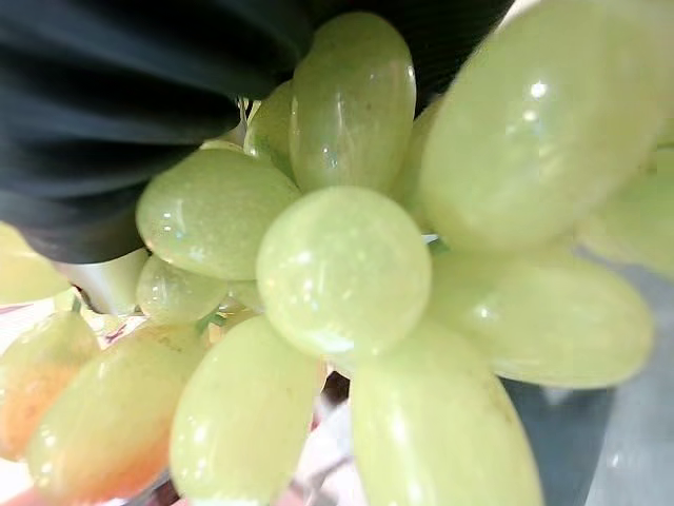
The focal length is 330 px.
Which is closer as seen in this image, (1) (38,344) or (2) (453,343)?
(2) (453,343)

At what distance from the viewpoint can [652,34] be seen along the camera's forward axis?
0.136ft

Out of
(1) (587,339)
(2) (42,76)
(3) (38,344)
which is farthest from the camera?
(3) (38,344)

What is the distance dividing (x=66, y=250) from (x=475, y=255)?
0.253 ft

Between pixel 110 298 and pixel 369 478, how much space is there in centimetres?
6.5

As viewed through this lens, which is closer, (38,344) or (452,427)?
(452,427)

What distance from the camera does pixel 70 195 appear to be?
0.170 feet

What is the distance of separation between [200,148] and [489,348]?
0.07m

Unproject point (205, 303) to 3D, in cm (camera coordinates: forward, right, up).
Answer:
(7.7, -2.7, -0.8)

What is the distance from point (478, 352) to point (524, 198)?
0.03m

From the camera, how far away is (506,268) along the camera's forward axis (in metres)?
0.06

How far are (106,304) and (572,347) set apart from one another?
95 millimetres

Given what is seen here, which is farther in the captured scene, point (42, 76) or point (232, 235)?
point (232, 235)

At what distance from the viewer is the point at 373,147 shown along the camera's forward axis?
0.07m

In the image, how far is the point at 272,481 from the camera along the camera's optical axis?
0.07 meters

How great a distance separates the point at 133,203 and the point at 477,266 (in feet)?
0.21

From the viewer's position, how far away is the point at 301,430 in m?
0.07

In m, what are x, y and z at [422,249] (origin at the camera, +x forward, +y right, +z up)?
(0.060, 0.018, 0.004)

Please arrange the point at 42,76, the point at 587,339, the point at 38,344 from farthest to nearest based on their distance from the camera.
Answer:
the point at 38,344 → the point at 587,339 → the point at 42,76

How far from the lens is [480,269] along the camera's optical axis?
0.07m

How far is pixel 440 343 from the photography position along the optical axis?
0.06 m

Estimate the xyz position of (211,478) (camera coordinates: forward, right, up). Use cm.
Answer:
(6.2, -2.1, -3.8)

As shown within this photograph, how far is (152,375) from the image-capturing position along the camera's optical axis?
0.242 ft
